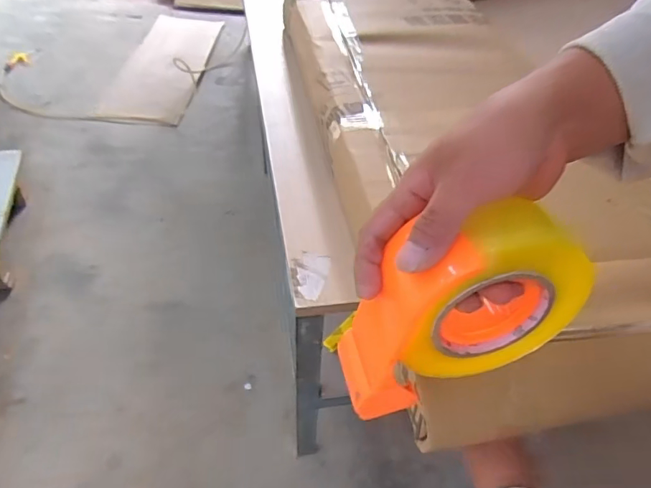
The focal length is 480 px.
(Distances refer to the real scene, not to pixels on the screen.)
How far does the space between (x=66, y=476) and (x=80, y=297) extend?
1.886 ft

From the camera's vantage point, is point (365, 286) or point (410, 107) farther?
point (410, 107)

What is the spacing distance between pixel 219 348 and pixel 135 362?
0.728 ft

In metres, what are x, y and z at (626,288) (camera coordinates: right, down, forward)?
(0.313, 0.047, 0.489)

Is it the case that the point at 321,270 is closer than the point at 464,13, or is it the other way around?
the point at 321,270

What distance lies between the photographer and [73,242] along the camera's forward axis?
1.632m

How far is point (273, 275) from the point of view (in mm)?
1575

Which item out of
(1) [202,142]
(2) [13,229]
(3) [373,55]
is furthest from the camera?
(1) [202,142]

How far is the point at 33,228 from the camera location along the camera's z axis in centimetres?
162.5

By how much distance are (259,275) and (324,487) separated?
0.698 m

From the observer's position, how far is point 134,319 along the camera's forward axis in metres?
1.341

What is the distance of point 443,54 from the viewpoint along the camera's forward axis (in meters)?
0.856

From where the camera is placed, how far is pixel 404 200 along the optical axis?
300 mm

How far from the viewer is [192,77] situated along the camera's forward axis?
7.161 ft

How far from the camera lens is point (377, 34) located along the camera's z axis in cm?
86.9

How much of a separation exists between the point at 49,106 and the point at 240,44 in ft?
3.116

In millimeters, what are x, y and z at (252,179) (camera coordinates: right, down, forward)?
(-294, -256, 1963)

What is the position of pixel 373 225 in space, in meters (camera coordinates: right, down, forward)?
(0.031, -0.011, 0.308)

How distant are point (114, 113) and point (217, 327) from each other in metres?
1.233

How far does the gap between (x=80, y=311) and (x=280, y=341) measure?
2.088 ft

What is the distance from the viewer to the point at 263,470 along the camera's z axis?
1151 mm

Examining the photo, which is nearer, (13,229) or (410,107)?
(410,107)

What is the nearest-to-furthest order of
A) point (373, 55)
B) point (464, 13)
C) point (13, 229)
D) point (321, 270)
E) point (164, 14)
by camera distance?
point (321, 270) → point (373, 55) → point (464, 13) → point (13, 229) → point (164, 14)
